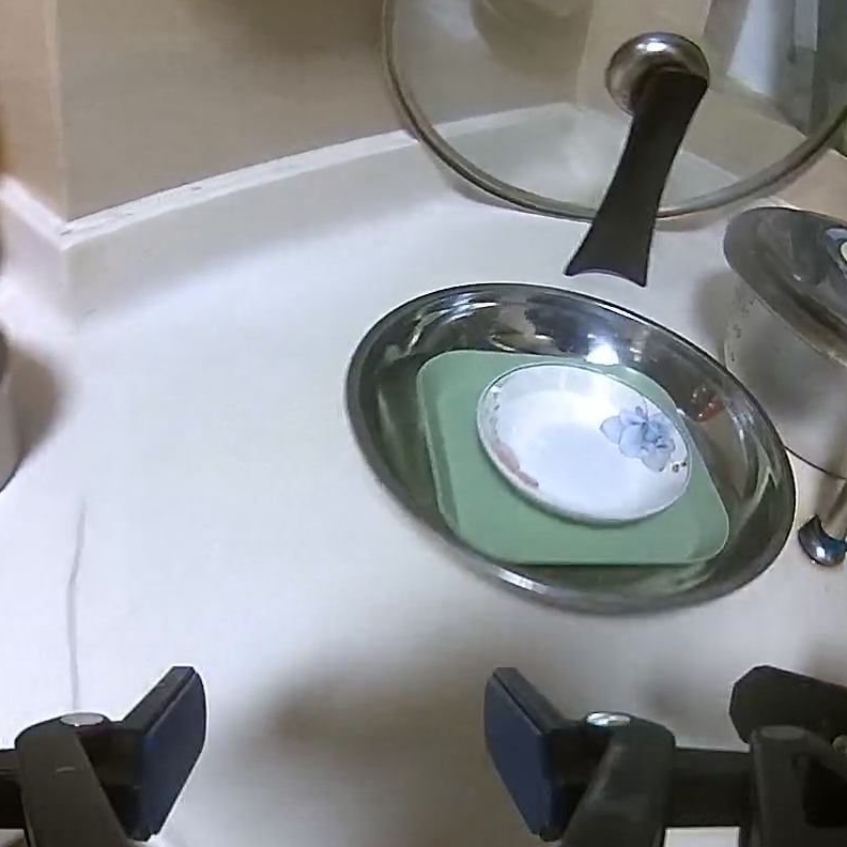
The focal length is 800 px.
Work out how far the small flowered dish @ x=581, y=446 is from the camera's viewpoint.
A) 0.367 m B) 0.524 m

A

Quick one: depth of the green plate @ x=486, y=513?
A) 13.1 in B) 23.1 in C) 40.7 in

A

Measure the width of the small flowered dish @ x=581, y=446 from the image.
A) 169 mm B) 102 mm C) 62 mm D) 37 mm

B

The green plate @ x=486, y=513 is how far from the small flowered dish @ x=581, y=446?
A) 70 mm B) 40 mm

A

